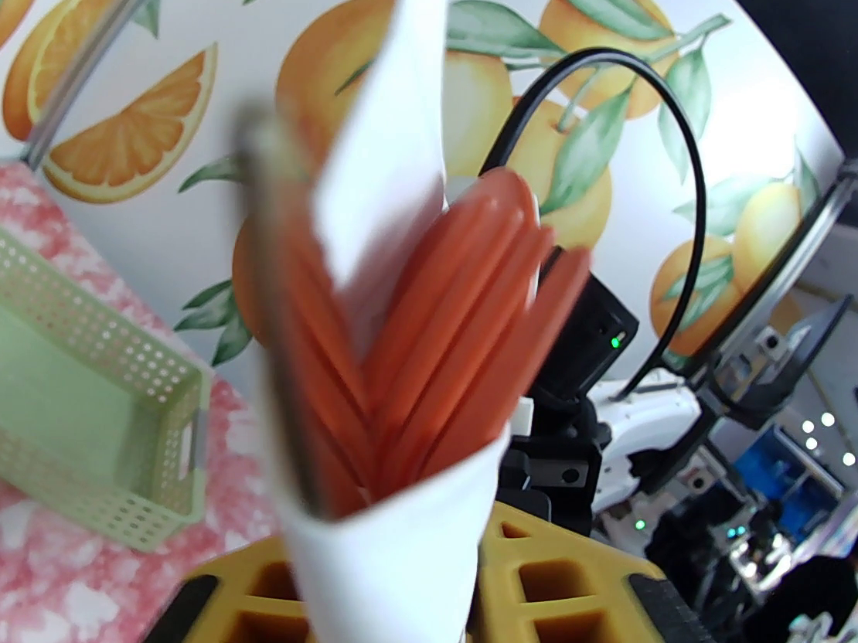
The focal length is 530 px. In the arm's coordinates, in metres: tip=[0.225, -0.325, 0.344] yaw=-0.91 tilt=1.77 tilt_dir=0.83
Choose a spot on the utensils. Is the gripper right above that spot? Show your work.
Utensils: at (442, 316)
Going straight down, the gripper lands: below the picture
Gap right in the picture ≈ -0.021 m
Gap up in the picture ≈ -0.008 m (measured parallel to the ground, though from here the point appears above the landing spot)
Picture right, in the arm's axes = (cos(yaw), sin(yaw)) = (cos(-0.91), sin(-0.91)) = (0.614, -0.790)
Picture up, in the arm's axes = (-sin(yaw), cos(yaw)) = (0.790, 0.614)
Move = gap right × picture right + gap up × picture up = -0.021 × (0.614, -0.790) + (-0.008) × (0.790, 0.614) = (-0.019, 0.012) m
Target = tip + move = (0.225, -0.325) + (-0.019, 0.012) = (0.206, -0.313) m
Distance to move = √((-0.019)² + 0.012²) = 0.022 m
Lined up (within 0.02 m)? 0.022 ≥ 0.02, so no
